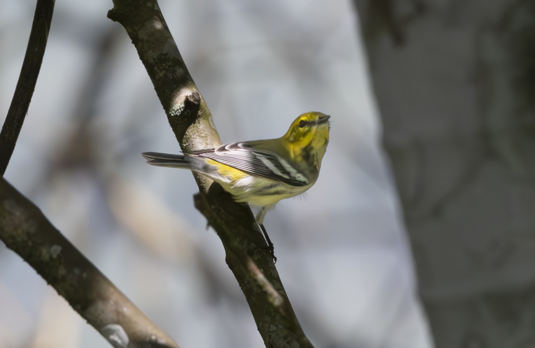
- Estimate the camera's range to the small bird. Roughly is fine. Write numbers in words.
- Four hundred ninety-four millimetres.
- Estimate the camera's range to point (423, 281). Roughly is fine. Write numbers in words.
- Three hundred sixty-eight millimetres.
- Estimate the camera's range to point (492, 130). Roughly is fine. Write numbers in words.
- Three hundred fifty-two millimetres.
